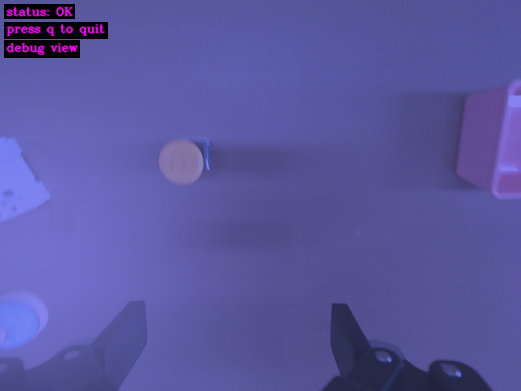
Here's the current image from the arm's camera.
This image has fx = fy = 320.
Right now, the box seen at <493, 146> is 293 millimetres from the gripper tips.
